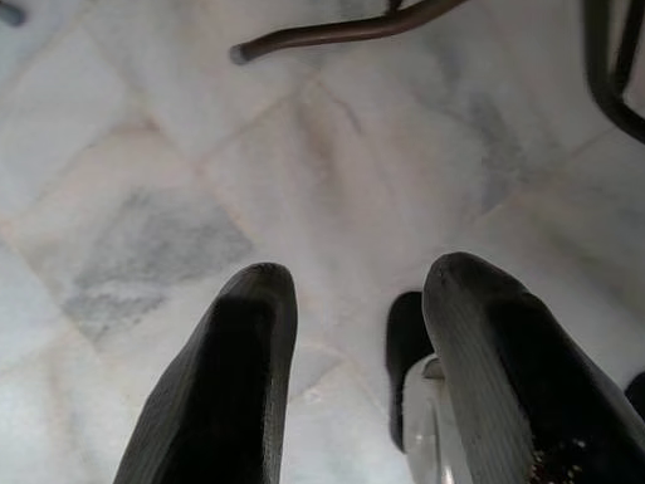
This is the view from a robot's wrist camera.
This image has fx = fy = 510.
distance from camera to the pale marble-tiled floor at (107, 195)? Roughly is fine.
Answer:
roughly 0.69 m
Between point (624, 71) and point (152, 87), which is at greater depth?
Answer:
point (152, 87)
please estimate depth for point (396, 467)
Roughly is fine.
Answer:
roughly 0.64 m
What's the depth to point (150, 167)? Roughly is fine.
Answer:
roughly 0.69 m
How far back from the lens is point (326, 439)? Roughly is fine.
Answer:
roughly 0.64 m
